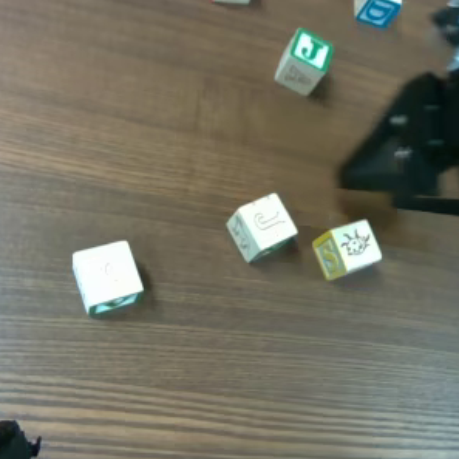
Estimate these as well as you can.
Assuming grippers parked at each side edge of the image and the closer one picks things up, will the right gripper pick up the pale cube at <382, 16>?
yes

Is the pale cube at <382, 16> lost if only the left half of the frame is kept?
yes

